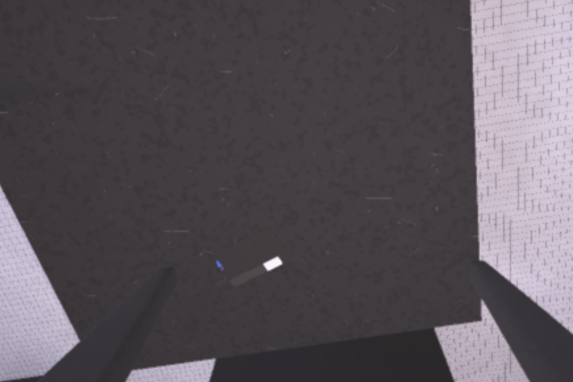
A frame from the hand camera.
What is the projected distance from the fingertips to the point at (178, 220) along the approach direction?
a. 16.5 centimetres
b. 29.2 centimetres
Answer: b
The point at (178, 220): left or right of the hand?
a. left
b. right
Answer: a
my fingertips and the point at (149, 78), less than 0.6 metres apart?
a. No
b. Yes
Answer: b
